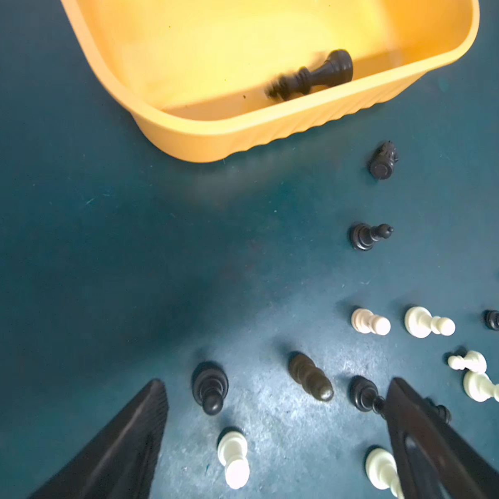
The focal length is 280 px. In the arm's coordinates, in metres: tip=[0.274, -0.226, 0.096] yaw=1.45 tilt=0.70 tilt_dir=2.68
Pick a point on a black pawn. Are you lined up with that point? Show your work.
Black pawn: pixel (210, 380)
Where the gripper would land, going straight down: (238, 354)
Offset right in the image ≈ -0.018 m
Offset up in the image ≈ -0.010 m
Image right, in the arm's axes = (cos(yaw), sin(yaw)) = (cos(1.45), sin(1.45)) = (0.121, 0.993)
Image up, in the arm's axes = (-sin(yaw), cos(yaw)) = (-0.993, 0.121)
Move = offset right * image right + offset up * image up = -0.018 * (0.121, 0.993) + (-0.010) * (-0.993, 0.121) = (0.008, -0.019) m
Target = tip + move = (0.274, -0.226) + (0.008, -0.019) = (0.282, -0.245) m
Distance to move = sqrt(0.008^2 + (-0.019)^2) = 0.021 m
Lined up (within 0.02 m)? 0.021 >= 0.02, so no
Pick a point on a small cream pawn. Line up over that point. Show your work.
Small cream pawn: pixel (368, 323)
Where the gripper would land, going straight down: (238, 354)
Offset right in the image ≈ 0.083 m
Offset up in the image ≈ 0.017 m
Image right, in the arm's axes = (cos(yaw), sin(yaw)) = (cos(1.45), sin(1.45)) = (0.121, 0.993)
Image up, in the arm's axes = (-sin(yaw), cos(yaw)) = (-0.993, 0.121)
Move = offset right * image right + offset up * image up = 0.083 * (0.121, 0.993) + 0.017 * (-0.993, 0.121) = (-0.007, 0.084) m
Target = tip + move = (0.274, -0.226) + (-0.007, 0.084) = (0.267, -0.142) m
Distance to move = sqrt((-0.007)^2 + 0.084^2) = 0.084 m
Already lined up (within 0.02 m)? 0.084 >= 0.02, so no
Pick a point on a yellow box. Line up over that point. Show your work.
Yellow box: pixel (185, 59)
Where the gripper would land, going straight down: (238, 354)
Offset right in the image ≈ -0.041 m
Offset up in the image ≈ 0.182 m
Image right, in the arm's axes = (cos(yaw), sin(yaw)) = (cos(1.45), sin(1.45)) = (0.121, 0.993)
Image up, in the arm's axes = (-sin(yaw), cos(yaw)) = (-0.993, 0.121)
Move = offset right * image right + offset up * image up = -0.041 * (0.121, 0.993) + 0.182 * (-0.993, 0.121) = (-0.186, -0.019) m
Target = tip + move = (0.274, -0.226) + (-0.186, -0.019) = (0.088, -0.245) m
Distance to move = sqrt((-0.186)^2 + (-0.019)^2) = 0.187 m
Already lined up (within 0.02 m)? 0.187 >= 0.02, so no
